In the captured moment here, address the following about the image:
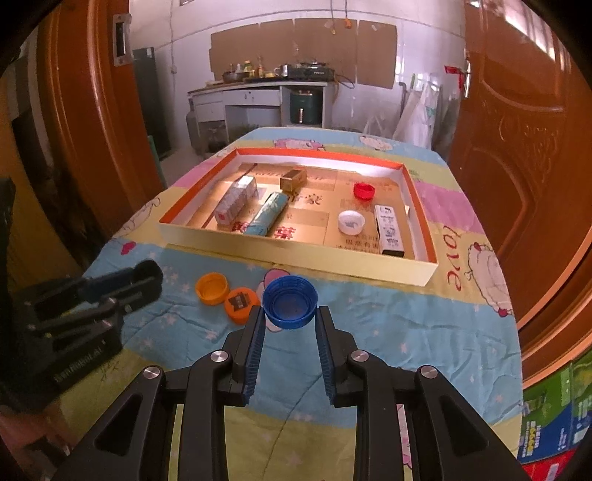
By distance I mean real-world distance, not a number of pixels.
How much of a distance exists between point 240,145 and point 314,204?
32.3 cm

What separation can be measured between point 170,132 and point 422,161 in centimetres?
298.8

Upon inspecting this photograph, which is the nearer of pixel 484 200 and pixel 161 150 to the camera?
pixel 484 200

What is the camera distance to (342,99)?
1.625 m

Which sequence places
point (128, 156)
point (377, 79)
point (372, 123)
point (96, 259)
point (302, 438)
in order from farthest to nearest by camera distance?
point (377, 79)
point (372, 123)
point (128, 156)
point (96, 259)
point (302, 438)

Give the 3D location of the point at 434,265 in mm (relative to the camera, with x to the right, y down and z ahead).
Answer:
(127, 11, 176)

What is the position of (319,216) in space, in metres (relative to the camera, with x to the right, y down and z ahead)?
(0.034, -0.045, 0.271)

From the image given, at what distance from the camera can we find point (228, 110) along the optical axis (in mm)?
1608

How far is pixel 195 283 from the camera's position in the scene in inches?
8.27

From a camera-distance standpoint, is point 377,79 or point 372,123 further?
point 377,79

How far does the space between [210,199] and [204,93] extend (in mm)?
1847

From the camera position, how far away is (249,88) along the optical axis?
140.6 cm

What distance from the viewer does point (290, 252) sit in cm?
21.0

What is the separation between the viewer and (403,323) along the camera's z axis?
0.173 meters

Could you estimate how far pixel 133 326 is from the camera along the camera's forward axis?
174mm

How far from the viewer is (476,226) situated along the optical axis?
0.888 feet

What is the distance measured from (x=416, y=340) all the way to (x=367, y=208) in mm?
177

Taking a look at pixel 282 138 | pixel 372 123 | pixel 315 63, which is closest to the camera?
pixel 282 138

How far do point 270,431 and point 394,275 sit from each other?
0.167m

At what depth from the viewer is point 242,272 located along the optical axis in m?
0.220

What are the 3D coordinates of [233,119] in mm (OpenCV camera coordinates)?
(-516, -1180, 1715)

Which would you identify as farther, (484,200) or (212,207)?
(484,200)

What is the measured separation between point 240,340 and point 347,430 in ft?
0.355
